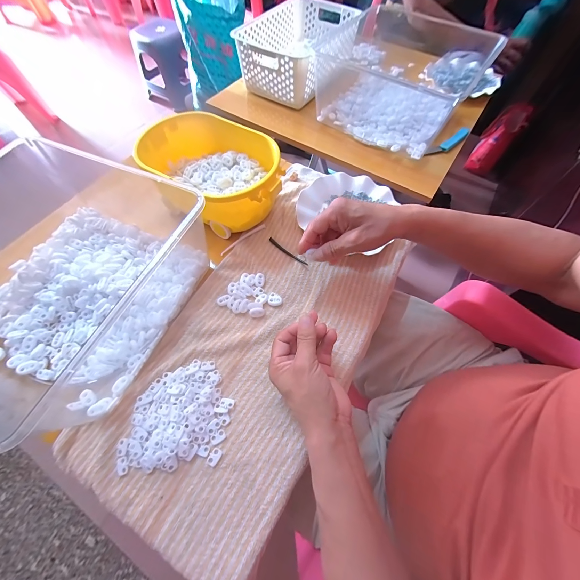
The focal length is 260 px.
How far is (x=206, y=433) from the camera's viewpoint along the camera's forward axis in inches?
12.62

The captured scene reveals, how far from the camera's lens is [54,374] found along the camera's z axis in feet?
1.153

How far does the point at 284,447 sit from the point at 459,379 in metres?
0.236

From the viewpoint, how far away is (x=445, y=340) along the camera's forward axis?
16.86 inches

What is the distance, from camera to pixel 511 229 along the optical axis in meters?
0.321

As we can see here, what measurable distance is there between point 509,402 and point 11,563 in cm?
113.1

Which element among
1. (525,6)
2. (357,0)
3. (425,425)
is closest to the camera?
(425,425)

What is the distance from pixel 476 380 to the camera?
0.312m

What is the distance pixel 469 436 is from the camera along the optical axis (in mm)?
264

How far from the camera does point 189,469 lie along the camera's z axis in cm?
30.7

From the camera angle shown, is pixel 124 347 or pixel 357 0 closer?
pixel 124 347

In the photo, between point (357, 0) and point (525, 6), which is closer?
point (525, 6)

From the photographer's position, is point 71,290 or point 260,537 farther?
point 71,290

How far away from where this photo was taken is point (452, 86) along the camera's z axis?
2.231ft

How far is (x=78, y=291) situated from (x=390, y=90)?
781 millimetres

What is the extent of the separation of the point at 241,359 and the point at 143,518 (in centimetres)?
19.6

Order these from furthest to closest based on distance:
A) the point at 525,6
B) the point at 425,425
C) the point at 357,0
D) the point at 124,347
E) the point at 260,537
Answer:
the point at 357,0, the point at 525,6, the point at 124,347, the point at 425,425, the point at 260,537

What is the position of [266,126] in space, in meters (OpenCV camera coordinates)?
(-0.056, -0.388, 0.616)

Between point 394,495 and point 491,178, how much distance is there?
153.6 centimetres

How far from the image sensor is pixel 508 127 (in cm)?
107.5

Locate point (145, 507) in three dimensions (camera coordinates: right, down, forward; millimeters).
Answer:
(-161, 242, 291)

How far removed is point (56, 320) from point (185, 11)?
1150 mm

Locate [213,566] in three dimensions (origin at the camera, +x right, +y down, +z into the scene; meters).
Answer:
(-0.079, 0.285, 0.269)
